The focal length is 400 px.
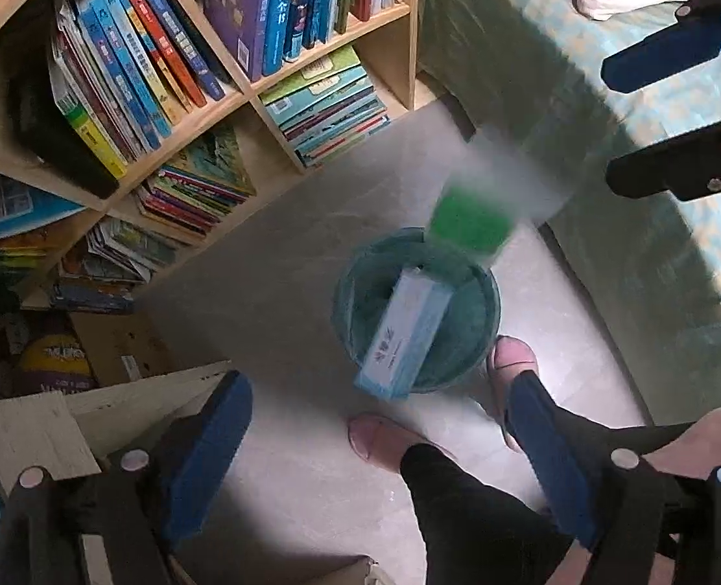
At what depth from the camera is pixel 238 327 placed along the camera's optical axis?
2.934 ft

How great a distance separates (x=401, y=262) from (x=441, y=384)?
25.3cm

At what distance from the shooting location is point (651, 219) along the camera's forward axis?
1.522ft

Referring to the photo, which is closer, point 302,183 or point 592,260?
point 592,260

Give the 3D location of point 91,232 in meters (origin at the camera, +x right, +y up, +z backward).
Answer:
(-0.511, 0.108, -0.630)

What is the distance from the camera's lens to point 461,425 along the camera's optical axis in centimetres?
83.6

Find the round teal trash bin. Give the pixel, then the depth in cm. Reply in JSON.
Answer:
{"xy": [480, 343], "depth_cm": 61.3}

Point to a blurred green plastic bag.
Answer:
(473, 219)

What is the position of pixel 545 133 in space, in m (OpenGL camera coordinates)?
(0.312, 0.270, -0.590)

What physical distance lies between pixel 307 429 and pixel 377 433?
0.540 feet

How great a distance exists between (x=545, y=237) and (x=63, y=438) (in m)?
0.937

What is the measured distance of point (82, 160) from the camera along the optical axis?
44.0cm

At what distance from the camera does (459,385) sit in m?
0.844

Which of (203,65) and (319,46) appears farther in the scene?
(319,46)

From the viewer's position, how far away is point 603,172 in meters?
0.511

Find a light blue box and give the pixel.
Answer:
[403,341]

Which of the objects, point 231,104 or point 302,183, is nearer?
point 231,104

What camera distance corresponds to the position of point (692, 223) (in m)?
0.397

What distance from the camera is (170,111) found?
0.498 meters

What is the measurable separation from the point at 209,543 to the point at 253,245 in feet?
2.566
